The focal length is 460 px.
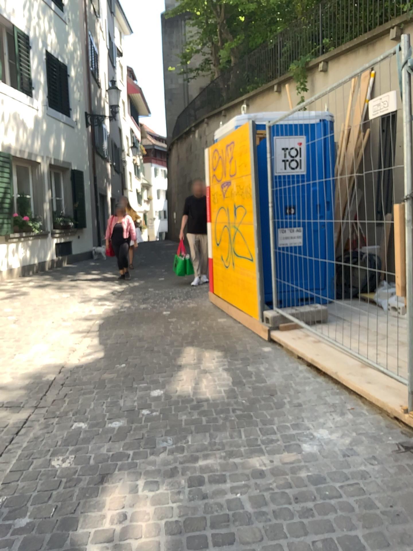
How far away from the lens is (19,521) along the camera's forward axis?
6.76 ft

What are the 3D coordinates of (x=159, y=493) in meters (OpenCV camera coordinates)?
(-0.23, 1.03, 2.19)

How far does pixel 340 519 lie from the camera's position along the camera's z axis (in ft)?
6.36

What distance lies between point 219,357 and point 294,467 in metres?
1.85

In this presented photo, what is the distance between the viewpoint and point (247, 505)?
2053mm

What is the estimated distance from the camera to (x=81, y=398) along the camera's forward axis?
3383 millimetres

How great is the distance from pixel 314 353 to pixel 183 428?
139cm

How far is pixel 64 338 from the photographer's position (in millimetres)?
4992

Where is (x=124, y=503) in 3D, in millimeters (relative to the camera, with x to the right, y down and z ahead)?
(-377, 1049, 2121)

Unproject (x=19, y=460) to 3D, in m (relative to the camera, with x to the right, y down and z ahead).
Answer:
(-1.04, 1.03, 2.56)

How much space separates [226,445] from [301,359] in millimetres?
1503

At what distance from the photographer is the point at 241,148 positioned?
475 cm

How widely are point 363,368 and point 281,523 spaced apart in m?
1.54

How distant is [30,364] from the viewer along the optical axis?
4207mm

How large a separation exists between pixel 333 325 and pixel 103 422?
2.35 metres

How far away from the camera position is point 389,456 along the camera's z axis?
2.40m

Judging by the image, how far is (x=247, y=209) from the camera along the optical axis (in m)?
4.88
